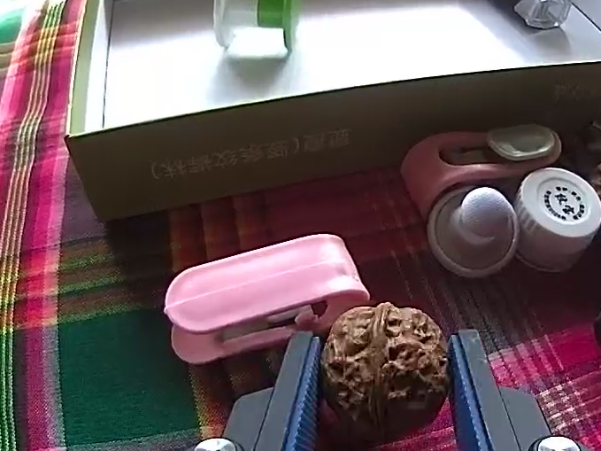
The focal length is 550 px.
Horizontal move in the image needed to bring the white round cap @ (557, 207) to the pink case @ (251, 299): left.
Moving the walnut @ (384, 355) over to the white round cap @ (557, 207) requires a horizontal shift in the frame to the right.
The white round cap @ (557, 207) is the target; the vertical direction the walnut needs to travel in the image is up.
